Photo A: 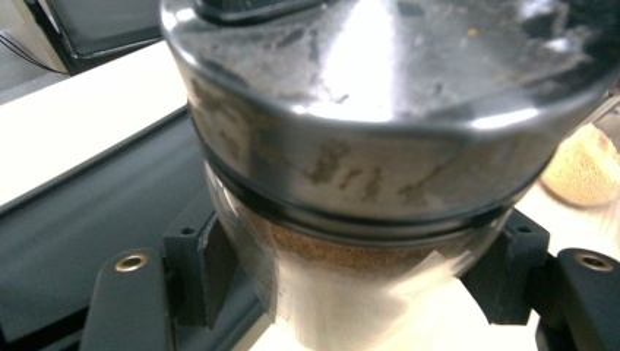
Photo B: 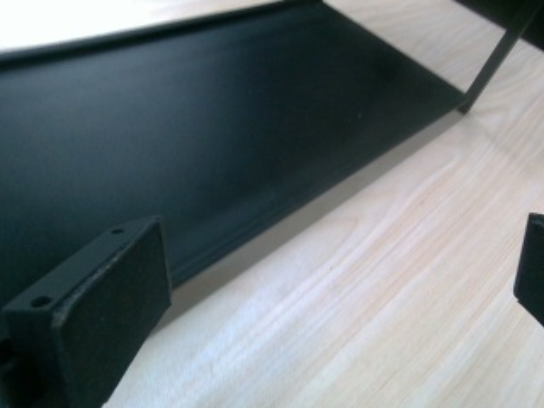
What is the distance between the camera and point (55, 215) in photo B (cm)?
17.5 centimetres or so.
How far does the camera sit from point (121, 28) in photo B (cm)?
It's about 28.3 centimetres away.
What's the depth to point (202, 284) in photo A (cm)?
I'd say 7.3 centimetres.
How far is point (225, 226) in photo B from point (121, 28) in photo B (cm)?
About 19.4 centimetres apart.
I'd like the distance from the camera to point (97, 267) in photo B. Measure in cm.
Depth: 7.0 centimetres.
